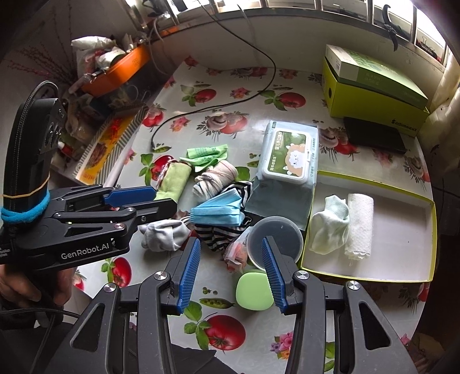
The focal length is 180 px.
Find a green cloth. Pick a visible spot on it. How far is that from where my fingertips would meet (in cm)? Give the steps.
Where the fingertips would meet: pixel (231, 244), depth: about 12.9 cm
Green cloth: pixel (203, 157), depth: about 33.6 cm
Forward = object depth - fingertip depth = 33.6 - 12.9 = 20.7 cm
Right of the fingertips: about -5.2 cm
Down from the fingertips: about -11.0 cm
Straight-line distance = sqrt(forward^2 + right^2 + down^2) = sqrt(20.7^2 + (-5.2)^2 + (-11.0)^2) = 24.0 cm
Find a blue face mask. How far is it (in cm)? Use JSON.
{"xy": [221, 211], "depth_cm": 25.2}
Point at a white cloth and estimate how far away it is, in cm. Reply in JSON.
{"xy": [358, 246], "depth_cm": 19.6}
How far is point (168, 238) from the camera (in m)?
0.269
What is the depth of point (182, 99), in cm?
46.3
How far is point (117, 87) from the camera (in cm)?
42.4
